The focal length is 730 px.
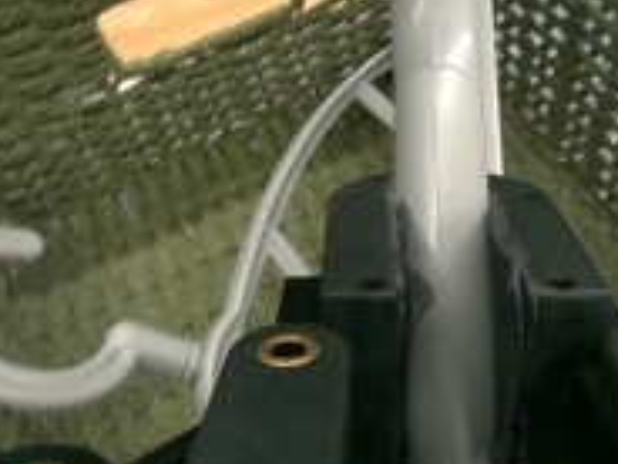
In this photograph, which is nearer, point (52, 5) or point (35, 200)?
point (52, 5)

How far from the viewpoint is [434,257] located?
0.100 metres

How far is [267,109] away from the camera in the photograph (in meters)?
0.375

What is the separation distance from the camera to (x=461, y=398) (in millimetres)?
92

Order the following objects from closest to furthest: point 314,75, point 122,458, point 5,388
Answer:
point 5,388, point 122,458, point 314,75

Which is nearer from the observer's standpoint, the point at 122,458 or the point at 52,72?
the point at 122,458

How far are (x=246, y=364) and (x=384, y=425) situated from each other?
2.0 cm

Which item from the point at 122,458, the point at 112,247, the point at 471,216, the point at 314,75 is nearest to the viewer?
the point at 471,216

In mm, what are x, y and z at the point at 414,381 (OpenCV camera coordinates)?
(14, 20, 94)

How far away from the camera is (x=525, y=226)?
0.313ft

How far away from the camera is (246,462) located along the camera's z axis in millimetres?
62

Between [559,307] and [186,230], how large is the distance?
0.922 feet

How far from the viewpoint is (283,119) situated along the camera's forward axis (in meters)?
0.380

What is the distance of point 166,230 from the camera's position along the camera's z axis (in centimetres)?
34.9

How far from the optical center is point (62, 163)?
0.342 meters

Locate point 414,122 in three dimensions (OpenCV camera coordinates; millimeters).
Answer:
(16, -17, 112)

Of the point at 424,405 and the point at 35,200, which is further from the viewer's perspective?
the point at 35,200

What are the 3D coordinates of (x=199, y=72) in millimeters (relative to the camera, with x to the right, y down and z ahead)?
(-48, -71, 338)

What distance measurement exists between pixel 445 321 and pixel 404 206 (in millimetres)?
19

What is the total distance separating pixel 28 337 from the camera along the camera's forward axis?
321mm

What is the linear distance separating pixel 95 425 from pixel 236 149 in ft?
0.489

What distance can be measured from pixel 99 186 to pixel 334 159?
0.369 feet

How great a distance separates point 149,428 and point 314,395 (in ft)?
0.779
